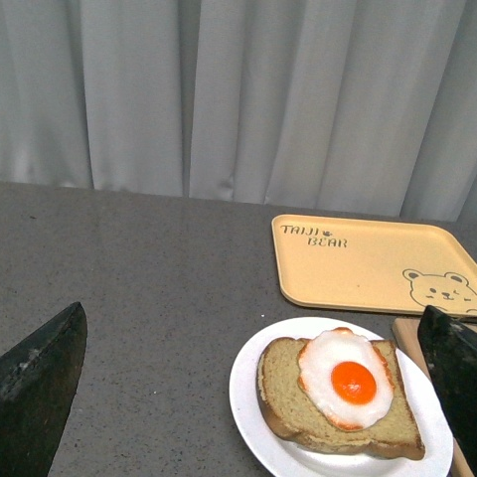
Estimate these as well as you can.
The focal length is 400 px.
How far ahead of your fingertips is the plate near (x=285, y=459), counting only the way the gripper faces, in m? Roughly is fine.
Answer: 0.11 m
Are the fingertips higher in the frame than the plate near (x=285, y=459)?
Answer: yes
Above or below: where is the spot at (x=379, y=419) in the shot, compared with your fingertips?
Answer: below
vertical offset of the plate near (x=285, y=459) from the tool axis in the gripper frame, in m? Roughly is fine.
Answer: 0.25 m down
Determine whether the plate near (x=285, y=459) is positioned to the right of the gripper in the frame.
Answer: yes
